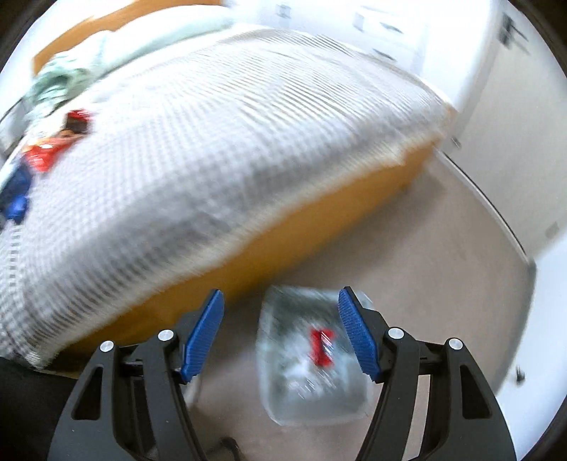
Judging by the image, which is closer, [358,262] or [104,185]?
[104,185]

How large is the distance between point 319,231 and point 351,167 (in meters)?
0.173

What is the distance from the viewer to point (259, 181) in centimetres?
22.8

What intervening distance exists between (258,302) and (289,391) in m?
0.255

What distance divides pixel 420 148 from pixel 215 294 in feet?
1.797

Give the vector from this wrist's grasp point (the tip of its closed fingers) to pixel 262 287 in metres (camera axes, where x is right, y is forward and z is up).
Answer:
(-0.055, 0.462, -0.108)

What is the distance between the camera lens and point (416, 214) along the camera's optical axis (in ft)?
2.466

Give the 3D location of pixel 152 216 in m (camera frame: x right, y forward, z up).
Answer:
(-0.127, 0.188, 0.018)

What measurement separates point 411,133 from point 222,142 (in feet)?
1.171

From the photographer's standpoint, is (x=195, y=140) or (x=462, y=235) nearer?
(x=195, y=140)

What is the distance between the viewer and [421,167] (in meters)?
0.627

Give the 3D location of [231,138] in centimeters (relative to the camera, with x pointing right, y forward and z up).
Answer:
(-5.6, 22.3, 10.9)

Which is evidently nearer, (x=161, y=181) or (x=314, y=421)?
(x=161, y=181)

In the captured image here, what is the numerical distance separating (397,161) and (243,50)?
0.576 metres

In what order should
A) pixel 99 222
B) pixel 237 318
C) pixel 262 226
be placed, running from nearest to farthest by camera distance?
pixel 99 222 < pixel 262 226 < pixel 237 318

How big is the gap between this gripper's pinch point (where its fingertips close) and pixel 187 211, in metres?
0.136

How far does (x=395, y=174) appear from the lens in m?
0.471

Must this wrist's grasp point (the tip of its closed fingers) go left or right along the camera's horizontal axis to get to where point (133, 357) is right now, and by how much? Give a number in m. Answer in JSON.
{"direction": "left", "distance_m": 0.057}

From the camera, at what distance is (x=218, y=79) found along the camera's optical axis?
0.339 metres

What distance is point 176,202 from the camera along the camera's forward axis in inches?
7.73

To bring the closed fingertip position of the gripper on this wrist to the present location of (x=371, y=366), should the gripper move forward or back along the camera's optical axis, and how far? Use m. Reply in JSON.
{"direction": "back", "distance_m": 0.064}

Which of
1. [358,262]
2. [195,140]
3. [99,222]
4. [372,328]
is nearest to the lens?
[372,328]

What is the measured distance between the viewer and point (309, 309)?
19.47 inches

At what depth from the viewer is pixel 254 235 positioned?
27.4 centimetres

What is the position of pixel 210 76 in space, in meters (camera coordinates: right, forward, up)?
(-0.152, 0.355, 0.338)

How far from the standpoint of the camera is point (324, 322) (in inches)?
20.24

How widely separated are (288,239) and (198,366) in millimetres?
308
